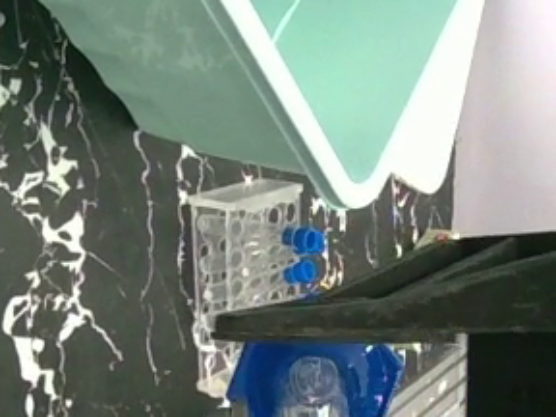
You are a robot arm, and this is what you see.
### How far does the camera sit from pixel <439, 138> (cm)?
About 77.0 cm from the camera.

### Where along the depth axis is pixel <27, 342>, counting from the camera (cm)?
Depth: 43.8 cm.

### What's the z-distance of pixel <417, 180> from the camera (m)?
It's about 0.747 m away.

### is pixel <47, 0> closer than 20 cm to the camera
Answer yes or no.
No.

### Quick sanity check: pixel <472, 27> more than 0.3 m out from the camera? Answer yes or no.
Yes.

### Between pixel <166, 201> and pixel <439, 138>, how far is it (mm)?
Roughly 341 mm in a straight line.

